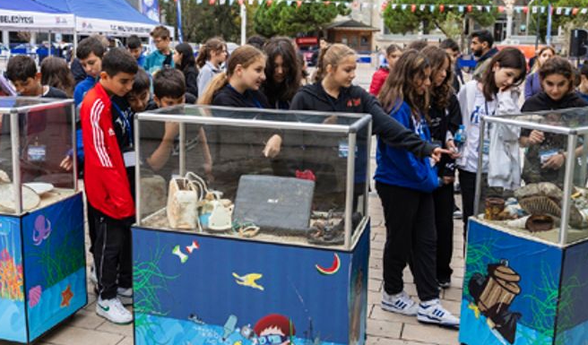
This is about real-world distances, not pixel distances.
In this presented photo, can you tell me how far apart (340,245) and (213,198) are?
2.25 ft

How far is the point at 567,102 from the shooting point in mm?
4391

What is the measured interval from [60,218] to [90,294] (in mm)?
973

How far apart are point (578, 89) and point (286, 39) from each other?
2.89 metres

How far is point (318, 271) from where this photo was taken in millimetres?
3105

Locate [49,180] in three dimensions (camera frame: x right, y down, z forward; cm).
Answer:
(-145, 5, 393)

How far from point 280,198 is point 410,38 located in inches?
2356

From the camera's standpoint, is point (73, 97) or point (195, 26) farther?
point (195, 26)

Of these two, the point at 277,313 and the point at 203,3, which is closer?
the point at 277,313

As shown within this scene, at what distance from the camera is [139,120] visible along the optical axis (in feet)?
10.9

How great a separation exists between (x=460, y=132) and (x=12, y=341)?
3.08 meters

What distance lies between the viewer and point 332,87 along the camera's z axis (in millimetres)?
3926

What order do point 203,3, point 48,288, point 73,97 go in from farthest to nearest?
point 203,3 → point 73,97 → point 48,288

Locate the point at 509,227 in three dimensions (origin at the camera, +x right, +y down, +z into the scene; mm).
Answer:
(1118, 284, 3471)

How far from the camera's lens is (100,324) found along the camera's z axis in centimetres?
413

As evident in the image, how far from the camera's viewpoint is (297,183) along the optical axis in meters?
3.20

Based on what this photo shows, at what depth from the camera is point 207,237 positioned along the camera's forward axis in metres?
3.22

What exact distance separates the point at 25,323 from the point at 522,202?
9.02 ft

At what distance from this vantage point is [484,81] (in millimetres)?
4663

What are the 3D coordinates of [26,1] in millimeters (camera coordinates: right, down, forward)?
(-4428, -2832, 11041)

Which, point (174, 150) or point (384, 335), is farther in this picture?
point (384, 335)

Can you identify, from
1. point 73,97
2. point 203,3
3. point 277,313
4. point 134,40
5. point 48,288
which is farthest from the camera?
point 203,3

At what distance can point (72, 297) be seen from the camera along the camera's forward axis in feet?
13.4
